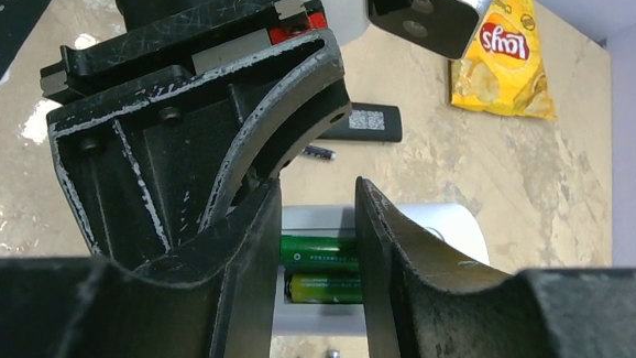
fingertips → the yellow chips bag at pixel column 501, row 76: 0.443 m
